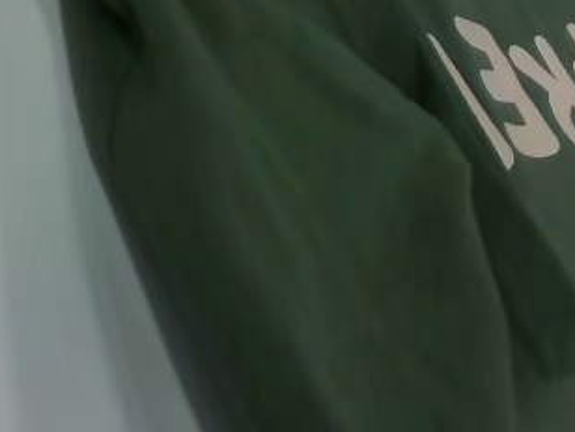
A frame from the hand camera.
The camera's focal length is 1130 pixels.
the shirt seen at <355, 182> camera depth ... 0.272 m
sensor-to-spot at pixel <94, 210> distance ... 0.236 m
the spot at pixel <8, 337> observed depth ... 0.206 m
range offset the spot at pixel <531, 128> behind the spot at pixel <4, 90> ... 0.148 m
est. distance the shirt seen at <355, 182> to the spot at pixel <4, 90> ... 0.086 m
